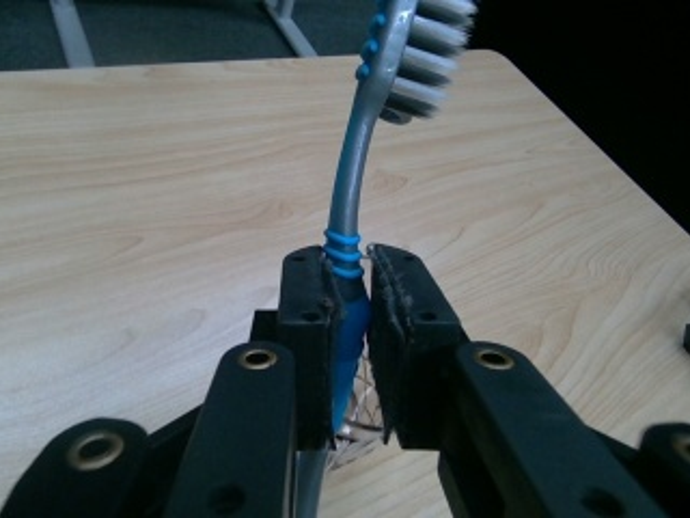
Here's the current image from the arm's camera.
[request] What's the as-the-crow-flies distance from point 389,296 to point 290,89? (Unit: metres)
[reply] 0.385 m.
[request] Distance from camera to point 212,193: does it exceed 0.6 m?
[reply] No.
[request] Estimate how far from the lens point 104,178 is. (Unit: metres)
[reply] 0.305 m.
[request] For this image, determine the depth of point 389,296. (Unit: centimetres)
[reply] 9.0 cm.
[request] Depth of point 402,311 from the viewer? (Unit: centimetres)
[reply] 8.3 cm.
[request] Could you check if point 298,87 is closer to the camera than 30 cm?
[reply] No.
